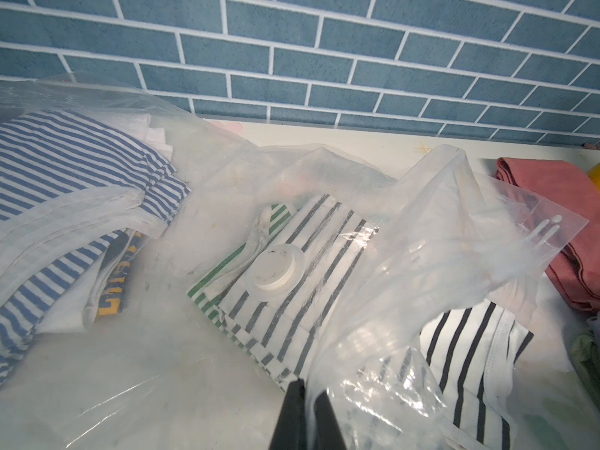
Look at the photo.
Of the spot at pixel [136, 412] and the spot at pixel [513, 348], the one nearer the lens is the spot at pixel [136, 412].
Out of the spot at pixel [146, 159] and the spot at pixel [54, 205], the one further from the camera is the spot at pixel [146, 159].
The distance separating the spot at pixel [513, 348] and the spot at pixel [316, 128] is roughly 366 mm.
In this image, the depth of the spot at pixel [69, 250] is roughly 224 mm.
